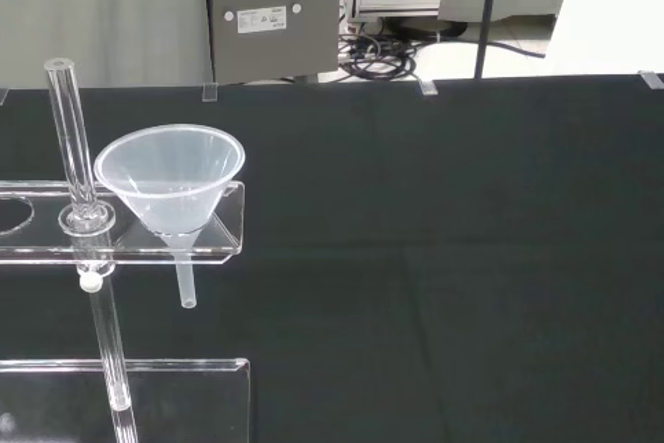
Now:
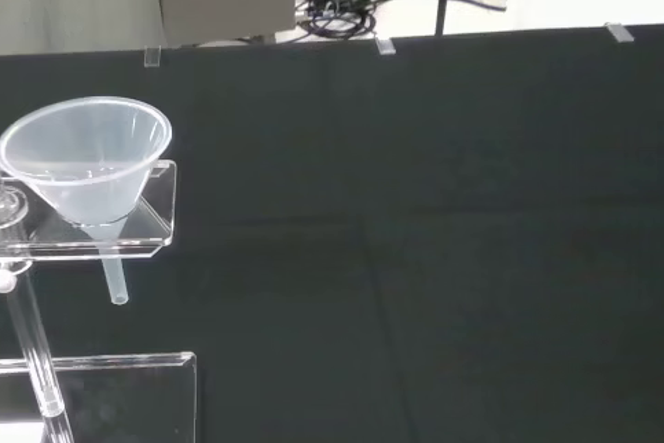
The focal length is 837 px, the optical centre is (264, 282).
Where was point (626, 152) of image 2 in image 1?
[654, 190]
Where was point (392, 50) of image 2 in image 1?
[434, 91]
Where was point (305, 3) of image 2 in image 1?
[348, 46]
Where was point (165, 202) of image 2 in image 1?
[234, 218]
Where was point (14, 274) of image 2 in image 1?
[101, 276]
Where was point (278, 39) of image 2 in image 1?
[321, 79]
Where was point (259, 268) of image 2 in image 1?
[307, 286]
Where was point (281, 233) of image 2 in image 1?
[327, 255]
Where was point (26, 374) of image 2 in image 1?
[98, 372]
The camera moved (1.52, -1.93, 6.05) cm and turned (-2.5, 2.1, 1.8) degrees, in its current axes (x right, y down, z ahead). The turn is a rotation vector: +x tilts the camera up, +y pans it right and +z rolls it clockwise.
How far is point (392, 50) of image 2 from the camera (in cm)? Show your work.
In image 1: (434, 91)
Lens distortion: small
Without the rotation = (434, 91) rotated by (2.5, -2.1, -1.8) degrees = (397, 49)
Parallax in x = 397 - 392 = 5 px, too small to triangulate
Depth ~ 97.2 cm
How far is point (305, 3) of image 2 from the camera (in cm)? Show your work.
In image 1: (348, 46)
Lens distortion: small
Without the rotation = (348, 46) rotated by (2.5, -2.1, -1.8) degrees = (310, 5)
Parallax in x = 310 - 305 = 5 px, too small to triangulate
Depth ~ 217.9 cm
